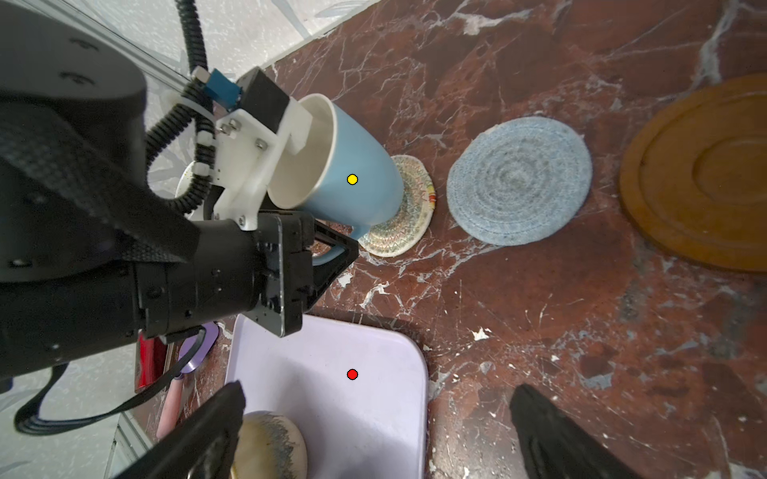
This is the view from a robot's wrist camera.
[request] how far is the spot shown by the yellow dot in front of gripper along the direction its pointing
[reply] 132 millimetres
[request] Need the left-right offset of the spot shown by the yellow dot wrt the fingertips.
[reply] 12 millimetres left
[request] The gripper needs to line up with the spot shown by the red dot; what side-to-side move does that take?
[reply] 19 millimetres left
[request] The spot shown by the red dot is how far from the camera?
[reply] 285 millimetres
